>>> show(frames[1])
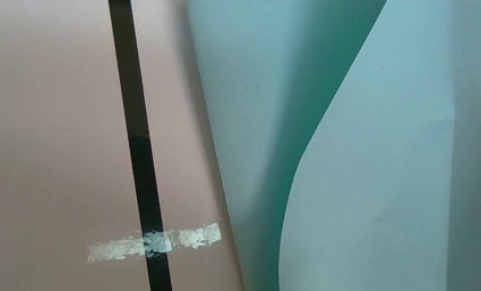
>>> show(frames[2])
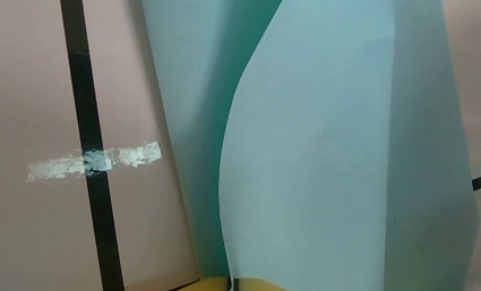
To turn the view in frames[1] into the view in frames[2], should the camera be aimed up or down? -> Down
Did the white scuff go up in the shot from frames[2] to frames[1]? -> No
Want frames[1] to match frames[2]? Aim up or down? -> Down
